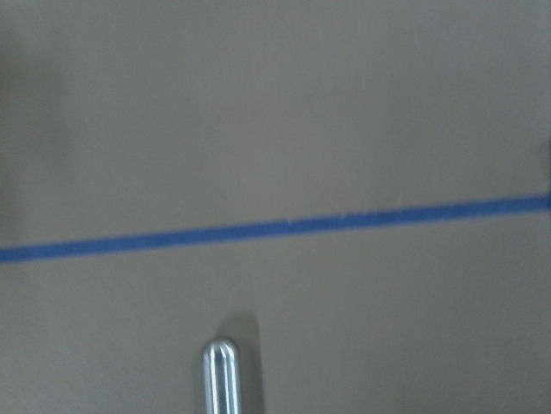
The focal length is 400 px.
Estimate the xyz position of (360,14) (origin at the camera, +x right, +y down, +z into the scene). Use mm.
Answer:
(52, -117, 246)

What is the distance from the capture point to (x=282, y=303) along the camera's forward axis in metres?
0.262

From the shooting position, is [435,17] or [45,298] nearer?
[435,17]

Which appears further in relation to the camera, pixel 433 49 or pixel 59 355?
pixel 59 355

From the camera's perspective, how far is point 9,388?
277 mm

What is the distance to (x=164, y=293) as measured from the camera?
0.267 meters

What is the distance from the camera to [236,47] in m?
0.252

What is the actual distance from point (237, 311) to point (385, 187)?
0.407 ft

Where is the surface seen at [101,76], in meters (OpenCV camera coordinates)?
(-0.111, -0.083, 0.258)

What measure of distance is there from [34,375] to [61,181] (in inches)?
5.33

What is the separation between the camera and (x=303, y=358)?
0.263 metres

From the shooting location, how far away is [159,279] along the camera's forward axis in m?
0.266

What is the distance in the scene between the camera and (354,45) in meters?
0.248

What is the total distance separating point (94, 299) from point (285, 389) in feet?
0.460

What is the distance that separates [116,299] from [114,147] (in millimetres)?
101

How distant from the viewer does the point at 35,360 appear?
27.5 cm

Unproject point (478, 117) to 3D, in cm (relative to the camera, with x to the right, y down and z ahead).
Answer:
(12.5, -5.5, 24.8)

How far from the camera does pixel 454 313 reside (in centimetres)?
25.7

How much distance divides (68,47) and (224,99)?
10.6 centimetres

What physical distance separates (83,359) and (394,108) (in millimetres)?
263

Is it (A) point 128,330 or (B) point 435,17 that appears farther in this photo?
(A) point 128,330
